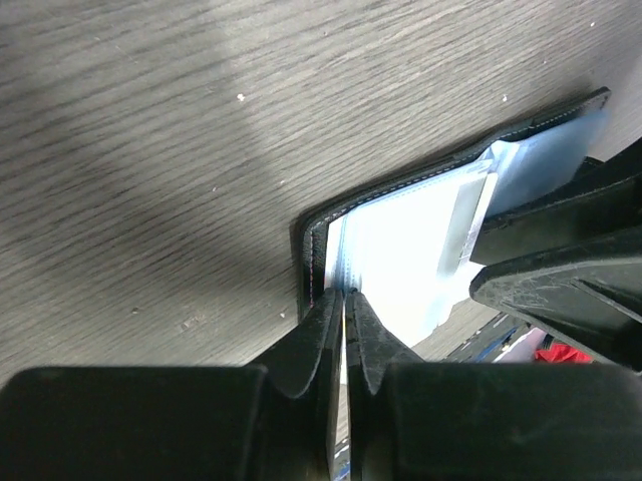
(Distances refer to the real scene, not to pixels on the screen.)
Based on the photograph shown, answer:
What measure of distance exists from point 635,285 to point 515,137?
0.230 ft

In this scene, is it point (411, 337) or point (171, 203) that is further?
point (411, 337)

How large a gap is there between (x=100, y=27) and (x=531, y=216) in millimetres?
158

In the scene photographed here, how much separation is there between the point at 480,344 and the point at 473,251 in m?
0.20

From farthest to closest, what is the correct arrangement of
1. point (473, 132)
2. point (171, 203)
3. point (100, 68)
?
point (473, 132), point (171, 203), point (100, 68)

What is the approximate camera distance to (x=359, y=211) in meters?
0.13

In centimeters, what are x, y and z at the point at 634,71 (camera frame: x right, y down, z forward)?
(14.9, -8.1, 19.6)

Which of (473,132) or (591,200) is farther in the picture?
(591,200)

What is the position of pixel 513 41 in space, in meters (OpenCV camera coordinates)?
(0.058, -0.060, 0.126)

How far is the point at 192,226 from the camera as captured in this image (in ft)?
0.32

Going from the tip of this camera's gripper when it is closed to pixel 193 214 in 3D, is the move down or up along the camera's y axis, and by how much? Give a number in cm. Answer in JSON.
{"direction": "up", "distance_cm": 2.4}

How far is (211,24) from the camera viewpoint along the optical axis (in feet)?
0.24

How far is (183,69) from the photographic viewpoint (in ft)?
0.25

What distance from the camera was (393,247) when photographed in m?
0.15

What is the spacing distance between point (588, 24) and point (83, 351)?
0.18 meters

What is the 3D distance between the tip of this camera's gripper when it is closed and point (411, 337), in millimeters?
64

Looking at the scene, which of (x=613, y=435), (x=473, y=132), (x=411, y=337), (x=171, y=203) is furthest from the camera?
(x=411, y=337)

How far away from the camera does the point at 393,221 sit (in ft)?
0.45

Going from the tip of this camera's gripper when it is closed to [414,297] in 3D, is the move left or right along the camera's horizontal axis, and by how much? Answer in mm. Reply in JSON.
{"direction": "right", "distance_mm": 32}

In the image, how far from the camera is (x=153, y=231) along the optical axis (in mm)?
93

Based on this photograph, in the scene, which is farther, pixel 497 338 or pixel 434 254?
pixel 497 338

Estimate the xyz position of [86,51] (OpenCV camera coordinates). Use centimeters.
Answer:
(-3.5, -2.8, 6.6)

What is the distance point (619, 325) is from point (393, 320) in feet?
0.30

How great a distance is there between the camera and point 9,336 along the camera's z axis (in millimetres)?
88

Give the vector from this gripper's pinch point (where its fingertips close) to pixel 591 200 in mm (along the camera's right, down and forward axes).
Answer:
(101, -35, 17)

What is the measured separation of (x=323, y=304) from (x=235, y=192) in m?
0.04

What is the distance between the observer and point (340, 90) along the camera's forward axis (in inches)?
3.90
